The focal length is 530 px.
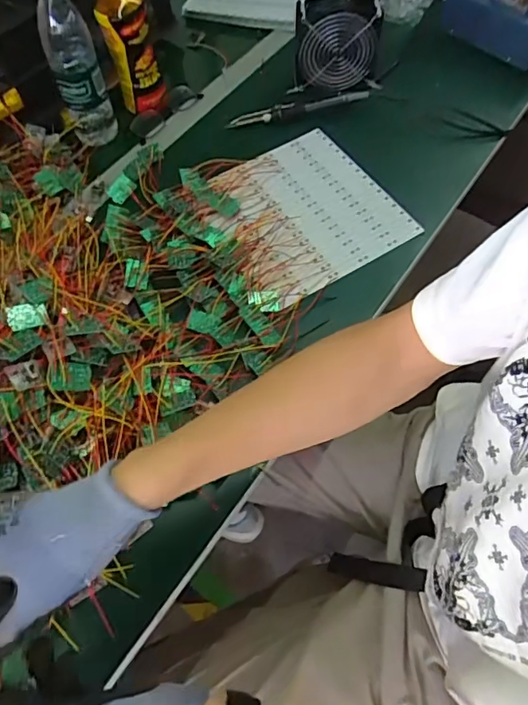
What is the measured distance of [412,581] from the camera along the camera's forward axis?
21.82 inches

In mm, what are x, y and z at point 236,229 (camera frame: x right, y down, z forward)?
(-36, -158, 678)

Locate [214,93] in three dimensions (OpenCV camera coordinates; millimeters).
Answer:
(-80, -421, 848)

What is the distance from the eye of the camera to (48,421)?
1.602ft

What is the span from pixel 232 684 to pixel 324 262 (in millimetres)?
489

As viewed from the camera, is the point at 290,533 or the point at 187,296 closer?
the point at 187,296

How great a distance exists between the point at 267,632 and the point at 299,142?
660mm

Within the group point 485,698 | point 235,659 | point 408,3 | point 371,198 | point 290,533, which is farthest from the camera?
point 290,533

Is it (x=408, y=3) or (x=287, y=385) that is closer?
(x=287, y=385)

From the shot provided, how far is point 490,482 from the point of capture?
1.349 ft

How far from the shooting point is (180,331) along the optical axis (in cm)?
59.8

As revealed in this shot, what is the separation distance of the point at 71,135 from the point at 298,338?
467mm

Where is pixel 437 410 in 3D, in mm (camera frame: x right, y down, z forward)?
(222, 74, 678)

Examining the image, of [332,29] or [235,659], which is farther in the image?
[332,29]

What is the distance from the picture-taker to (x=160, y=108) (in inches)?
31.79

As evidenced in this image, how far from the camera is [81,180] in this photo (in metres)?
0.740

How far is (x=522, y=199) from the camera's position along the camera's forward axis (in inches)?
67.48

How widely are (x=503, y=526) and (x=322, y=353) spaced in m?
0.180

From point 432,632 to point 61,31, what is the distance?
0.839 metres

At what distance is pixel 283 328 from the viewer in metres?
0.605

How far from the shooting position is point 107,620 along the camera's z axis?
0.470 m

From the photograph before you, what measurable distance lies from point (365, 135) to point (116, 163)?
370mm

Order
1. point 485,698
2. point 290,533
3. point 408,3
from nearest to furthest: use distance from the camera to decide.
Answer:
point 485,698 → point 408,3 → point 290,533
